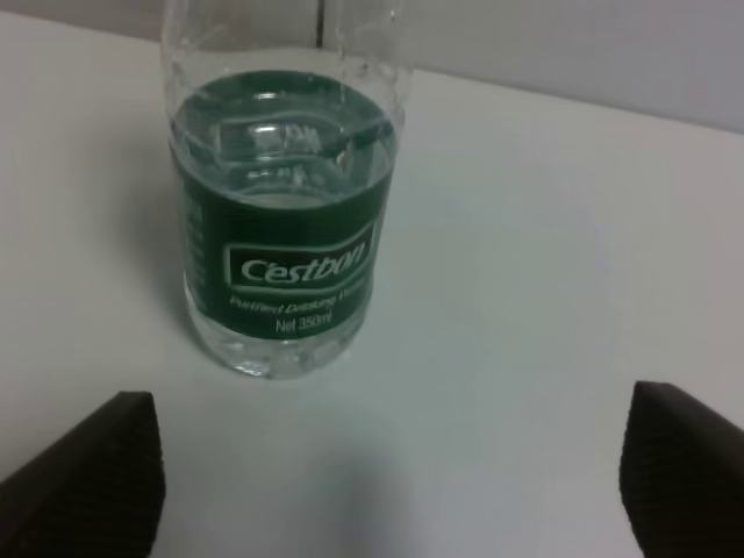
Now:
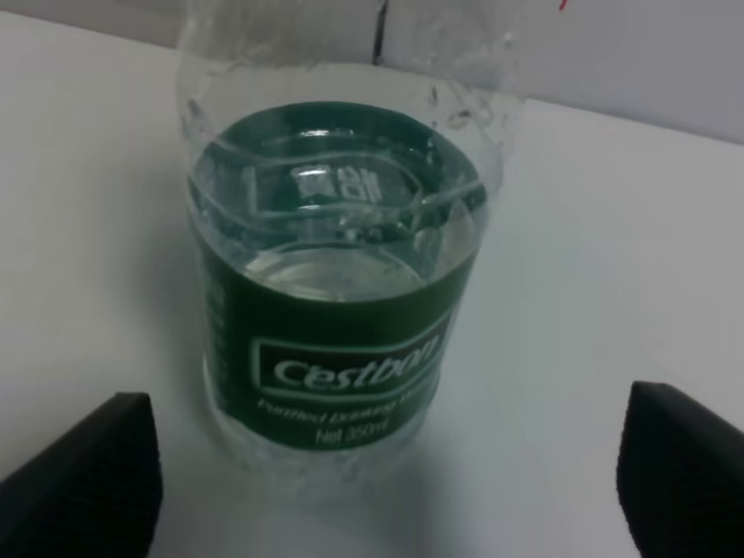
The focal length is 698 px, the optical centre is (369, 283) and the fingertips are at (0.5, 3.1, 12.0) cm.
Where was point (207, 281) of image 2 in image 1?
[188, 204]
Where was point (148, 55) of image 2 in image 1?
[129, 44]
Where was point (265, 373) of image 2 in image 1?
[235, 273]
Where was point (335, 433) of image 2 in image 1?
[290, 322]
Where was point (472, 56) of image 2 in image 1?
[367, 26]
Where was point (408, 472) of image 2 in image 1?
[352, 363]
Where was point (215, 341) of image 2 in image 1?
[195, 253]
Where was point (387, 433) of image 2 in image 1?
[331, 325]
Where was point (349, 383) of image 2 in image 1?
[298, 277]
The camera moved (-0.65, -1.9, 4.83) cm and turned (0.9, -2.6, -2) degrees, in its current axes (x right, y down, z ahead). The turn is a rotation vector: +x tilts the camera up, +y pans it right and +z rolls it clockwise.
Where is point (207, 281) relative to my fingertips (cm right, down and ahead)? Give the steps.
Match in image 1: (188, 204)
Lens distortion: small
With the camera's turn undone = (188, 204) rotated by (-0.9, 2.6, 2) degrees = (224, 210)
Disparity in y = 210 − 281 = -71 px
Pixels from centre = 210 − 283 = -73 px
Depth = (focal length × move down − pixels from centre × move ahead) / disparity = (698 × (-1.9) − (-73) × 4.83) / (-71) = (-1326.2 − (-352.59)) / (-71) = -973.61 / (-71) = 13.7 cm
Right of the camera = (x − centre x) × depth / focal length = (207 − 369) × 13.7 / 698 = -3.2 cm
Down from the camera = (y − centre y) × depth / focal length = (281 − 283) × 13.7 / 698 = 0.0 cm
From the fingertips = (right, down, depth) − fingertips = (-3.2, 0.0, 13.7) − (0.5, 3.1, 12.0) = (-3.7, -3.1, 1.7) cm
Between the fingers? no
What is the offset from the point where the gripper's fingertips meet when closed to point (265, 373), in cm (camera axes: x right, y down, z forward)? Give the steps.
Match in image 1: (235, 273)
Lens distortion: small
With the camera's turn undone = (235, 273) rotated by (-0.9, 2.6, 2) degrees = (268, 280)
Disparity in y = 280 − 373 = -93 px
Pixels from centre = 280 − 283 = -3 px
Depth = (focal length × move down − pixels from centre × move ahead) / disparity = (698 × (-1.9) − (-3) × 4.83) / (-93) = (-1326.2 − (-14.49)) / (-93) = -1311.71 / (-93) = 14.1 cm
Right of the camera = (x − centre x) × depth / focal length = (265 − 369) × 14.1 / 698 = -2.1 cm
Down from the camera = (y − centre y) × depth / focal length = (373 − 283) × 14.1 / 698 = 1.8 cm
From the fingertips = (right, down, depth) − fingertips = (-2.1, 1.8, 14.1) − (0.5, 3.1, 12.0) = (-2.6, -1.3, 2.1) cm
Between the fingers? no
